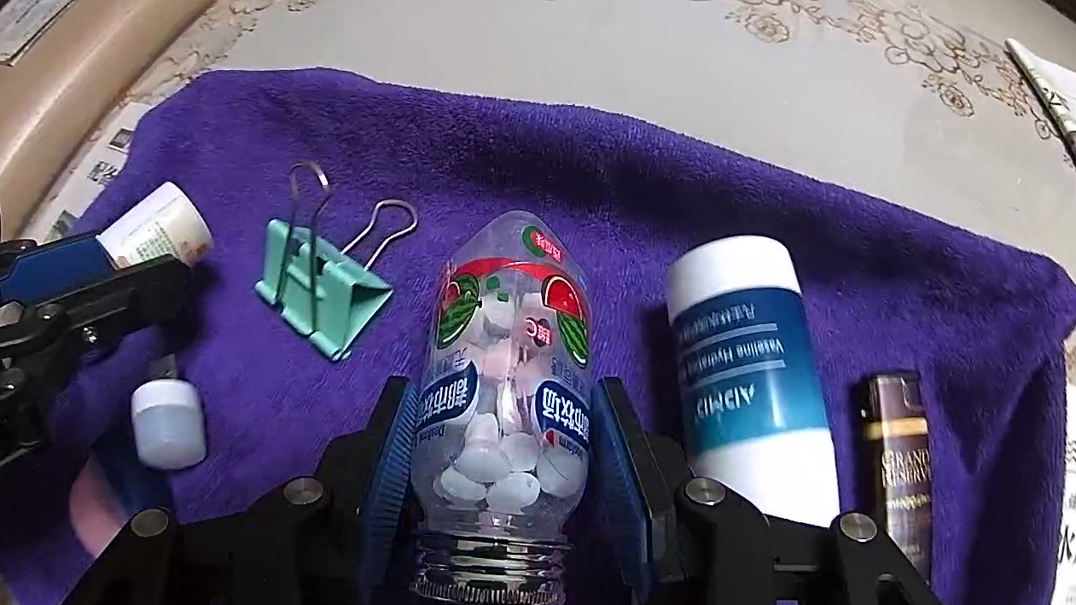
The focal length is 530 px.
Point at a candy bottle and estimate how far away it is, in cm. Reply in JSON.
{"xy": [500, 456], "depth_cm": 8.5}
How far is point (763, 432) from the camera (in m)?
0.093
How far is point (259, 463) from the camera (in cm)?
13.4
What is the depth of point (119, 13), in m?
0.245
